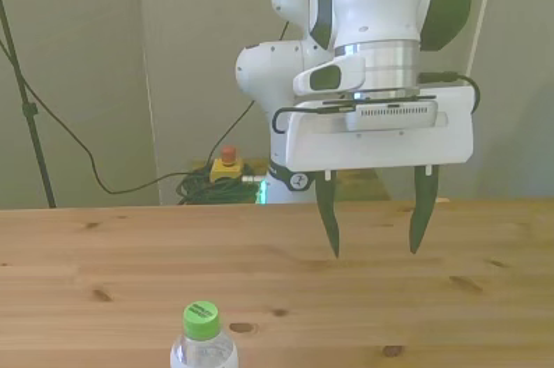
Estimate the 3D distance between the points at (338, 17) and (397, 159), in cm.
15.9
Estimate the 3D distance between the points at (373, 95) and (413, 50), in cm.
5.6
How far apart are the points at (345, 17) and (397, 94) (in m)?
0.093
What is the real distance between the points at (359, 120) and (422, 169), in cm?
8.8
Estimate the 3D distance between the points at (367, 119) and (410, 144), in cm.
5.3
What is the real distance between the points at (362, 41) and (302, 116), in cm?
9.1
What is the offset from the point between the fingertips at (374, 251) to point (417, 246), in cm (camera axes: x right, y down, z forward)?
4.4, -0.6, -1.5
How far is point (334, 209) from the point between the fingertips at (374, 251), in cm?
7.1
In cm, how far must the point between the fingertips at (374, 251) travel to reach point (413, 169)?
10.0
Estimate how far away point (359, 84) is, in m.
0.543
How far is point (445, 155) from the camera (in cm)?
57.6
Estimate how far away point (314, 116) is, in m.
0.572
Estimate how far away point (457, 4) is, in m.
0.596
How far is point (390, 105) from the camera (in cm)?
55.5
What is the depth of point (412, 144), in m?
0.575
